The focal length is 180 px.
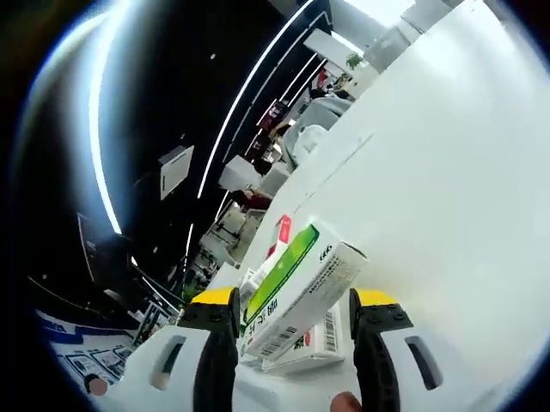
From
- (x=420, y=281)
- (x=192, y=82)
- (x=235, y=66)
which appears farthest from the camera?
(x=235, y=66)

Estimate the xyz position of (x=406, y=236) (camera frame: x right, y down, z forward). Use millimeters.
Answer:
(91, 22, 126)

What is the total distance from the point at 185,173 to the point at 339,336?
4.12m

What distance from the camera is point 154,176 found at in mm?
2534

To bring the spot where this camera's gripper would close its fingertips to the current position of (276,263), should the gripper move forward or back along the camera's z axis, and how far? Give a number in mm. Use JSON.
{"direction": "forward", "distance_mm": 41}

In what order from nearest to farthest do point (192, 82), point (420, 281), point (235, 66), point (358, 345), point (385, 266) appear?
1. point (358, 345)
2. point (420, 281)
3. point (385, 266)
4. point (192, 82)
5. point (235, 66)

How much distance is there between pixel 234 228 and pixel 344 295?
17.161 feet

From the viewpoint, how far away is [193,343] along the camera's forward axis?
0.155 ft

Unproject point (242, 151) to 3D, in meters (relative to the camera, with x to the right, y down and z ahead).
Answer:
(-1.502, -1.691, 4.993)

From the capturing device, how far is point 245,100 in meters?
3.90

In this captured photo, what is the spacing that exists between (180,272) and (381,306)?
570.3 cm

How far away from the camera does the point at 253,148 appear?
3574 millimetres

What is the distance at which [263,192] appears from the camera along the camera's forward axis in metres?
2.52

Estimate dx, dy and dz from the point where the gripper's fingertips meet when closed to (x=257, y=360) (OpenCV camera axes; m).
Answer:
(-0.051, 0.108, 0.014)

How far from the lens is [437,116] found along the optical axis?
0.495ft

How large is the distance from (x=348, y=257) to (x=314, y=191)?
34.2cm

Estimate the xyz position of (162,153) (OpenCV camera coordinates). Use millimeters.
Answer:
(-2334, -997, 2502)

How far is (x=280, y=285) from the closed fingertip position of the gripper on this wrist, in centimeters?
2.2

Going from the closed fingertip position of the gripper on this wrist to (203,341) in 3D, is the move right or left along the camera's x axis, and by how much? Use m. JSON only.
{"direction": "left", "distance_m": 0.047}

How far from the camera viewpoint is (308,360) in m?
0.09

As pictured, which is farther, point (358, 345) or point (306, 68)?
point (306, 68)

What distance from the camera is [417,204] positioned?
132 millimetres

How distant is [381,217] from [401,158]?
85mm

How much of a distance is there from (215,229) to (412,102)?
5.30 metres

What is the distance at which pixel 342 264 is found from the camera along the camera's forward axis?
9.9cm

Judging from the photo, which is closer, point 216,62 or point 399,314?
point 399,314

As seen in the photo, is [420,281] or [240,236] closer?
[420,281]
